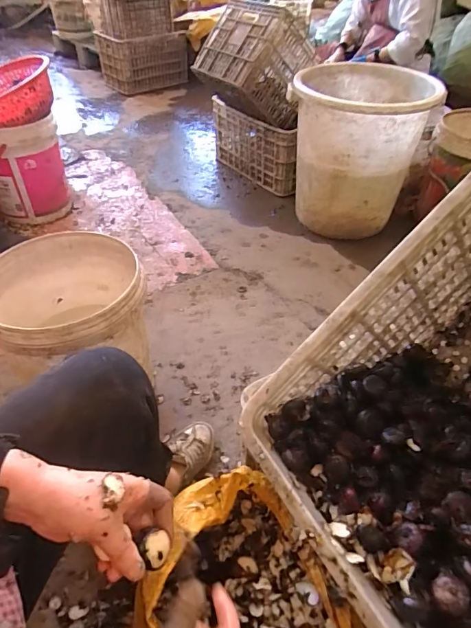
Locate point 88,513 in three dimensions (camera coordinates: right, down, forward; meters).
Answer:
(-0.122, 0.166, 0.351)

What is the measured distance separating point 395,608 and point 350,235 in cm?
130.6

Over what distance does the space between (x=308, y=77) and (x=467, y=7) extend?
49.62 inches

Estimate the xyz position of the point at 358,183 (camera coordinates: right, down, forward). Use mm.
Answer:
(408, -433, 1401)

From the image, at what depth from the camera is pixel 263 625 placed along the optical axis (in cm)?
56.8

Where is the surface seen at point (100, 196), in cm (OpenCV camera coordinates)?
(-57.8, -50.2, 180.5)

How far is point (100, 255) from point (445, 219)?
0.72 m

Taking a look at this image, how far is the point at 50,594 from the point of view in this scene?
733 mm

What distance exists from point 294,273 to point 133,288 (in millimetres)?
753

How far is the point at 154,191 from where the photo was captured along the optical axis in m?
1.84

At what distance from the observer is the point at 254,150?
5.972 ft

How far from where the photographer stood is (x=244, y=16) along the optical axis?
4.945 ft

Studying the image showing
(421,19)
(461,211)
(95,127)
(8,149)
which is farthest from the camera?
(95,127)

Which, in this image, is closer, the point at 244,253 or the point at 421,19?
the point at 244,253

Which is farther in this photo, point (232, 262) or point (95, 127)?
point (95, 127)

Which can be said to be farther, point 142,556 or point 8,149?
point 8,149

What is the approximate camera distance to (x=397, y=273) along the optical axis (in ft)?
1.77

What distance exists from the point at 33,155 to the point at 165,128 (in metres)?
1.10

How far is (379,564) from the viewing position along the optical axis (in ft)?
1.53

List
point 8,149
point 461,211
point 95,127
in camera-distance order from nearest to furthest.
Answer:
point 461,211 → point 8,149 → point 95,127

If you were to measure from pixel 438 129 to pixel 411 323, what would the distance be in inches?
43.95

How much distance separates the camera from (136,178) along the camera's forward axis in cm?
188.4

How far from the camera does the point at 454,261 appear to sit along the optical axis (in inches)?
23.84
